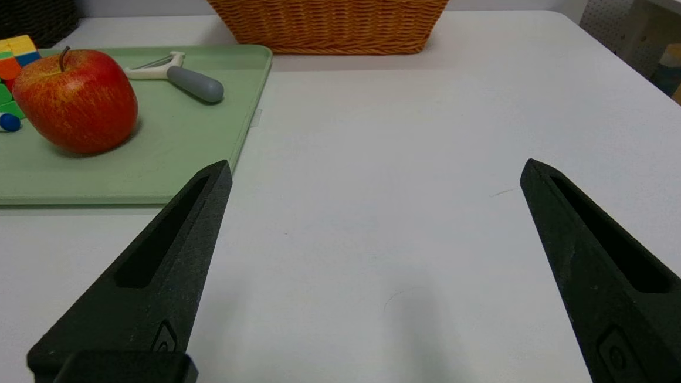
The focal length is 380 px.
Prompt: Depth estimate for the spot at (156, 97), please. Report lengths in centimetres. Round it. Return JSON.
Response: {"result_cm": 38}

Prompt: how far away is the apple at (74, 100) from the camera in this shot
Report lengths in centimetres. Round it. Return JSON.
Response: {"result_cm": 27}

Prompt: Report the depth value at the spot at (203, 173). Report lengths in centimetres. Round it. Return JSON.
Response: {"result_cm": 11}

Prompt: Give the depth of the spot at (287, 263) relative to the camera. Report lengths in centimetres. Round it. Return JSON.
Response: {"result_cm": 23}

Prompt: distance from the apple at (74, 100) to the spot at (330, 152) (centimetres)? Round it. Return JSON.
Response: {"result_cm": 19}

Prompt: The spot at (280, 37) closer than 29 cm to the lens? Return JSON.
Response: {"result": false}

